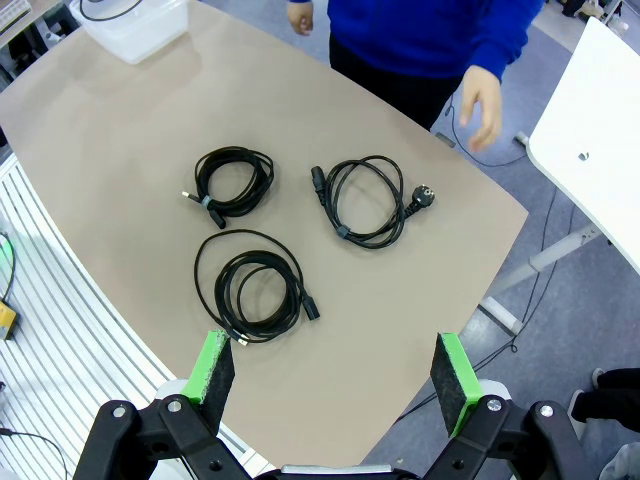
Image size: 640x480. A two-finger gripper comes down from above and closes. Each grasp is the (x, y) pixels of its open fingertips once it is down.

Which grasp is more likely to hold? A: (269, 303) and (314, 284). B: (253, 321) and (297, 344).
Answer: A

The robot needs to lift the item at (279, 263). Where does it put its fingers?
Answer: [[212, 316], [250, 299]]

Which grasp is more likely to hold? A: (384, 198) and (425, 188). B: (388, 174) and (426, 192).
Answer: A

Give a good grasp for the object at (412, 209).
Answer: [[380, 205], [413, 232]]

